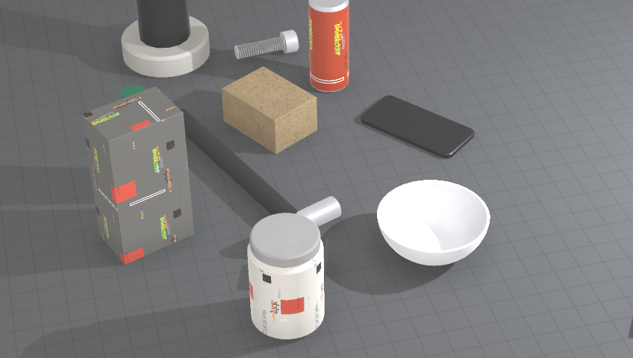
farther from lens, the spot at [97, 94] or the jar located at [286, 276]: the spot at [97, 94]
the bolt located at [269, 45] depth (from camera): 6 feet
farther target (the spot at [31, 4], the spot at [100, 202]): the spot at [31, 4]
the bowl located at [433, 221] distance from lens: 5 feet
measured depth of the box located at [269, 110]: 6 feet
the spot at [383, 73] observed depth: 6 feet
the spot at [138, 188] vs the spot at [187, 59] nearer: the spot at [138, 188]
